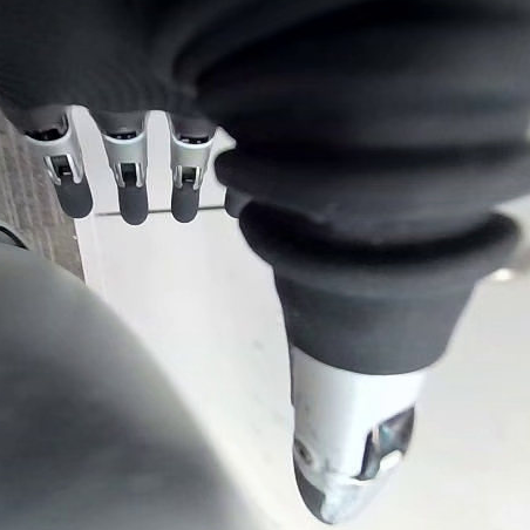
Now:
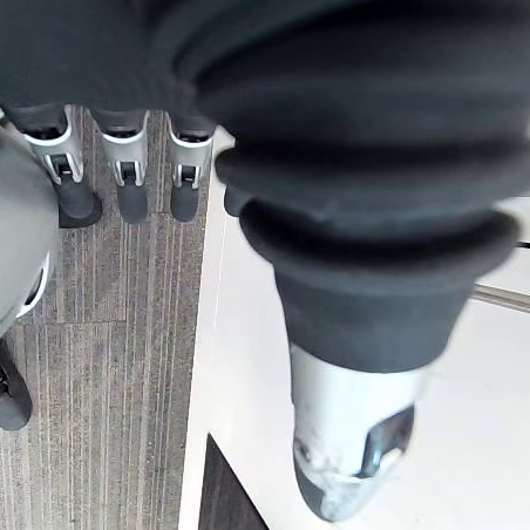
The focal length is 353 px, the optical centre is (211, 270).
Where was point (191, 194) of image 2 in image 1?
on the gripper
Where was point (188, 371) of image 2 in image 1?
hidden
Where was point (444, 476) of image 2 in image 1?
hidden
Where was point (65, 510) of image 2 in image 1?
out of view
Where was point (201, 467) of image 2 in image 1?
hidden
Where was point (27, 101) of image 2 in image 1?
on the gripper
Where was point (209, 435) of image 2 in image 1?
hidden
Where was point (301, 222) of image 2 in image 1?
on the gripper
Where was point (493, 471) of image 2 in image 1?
hidden
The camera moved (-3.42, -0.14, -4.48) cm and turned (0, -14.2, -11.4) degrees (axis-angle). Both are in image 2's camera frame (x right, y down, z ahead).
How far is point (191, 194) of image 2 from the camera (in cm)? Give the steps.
Match in image 1: it moves with the camera, so can't triangulate
Depth ≈ 15.9 cm
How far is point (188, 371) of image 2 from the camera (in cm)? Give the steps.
Match in image 1: hidden, so can't triangulate
Depth ≈ 75.3 cm
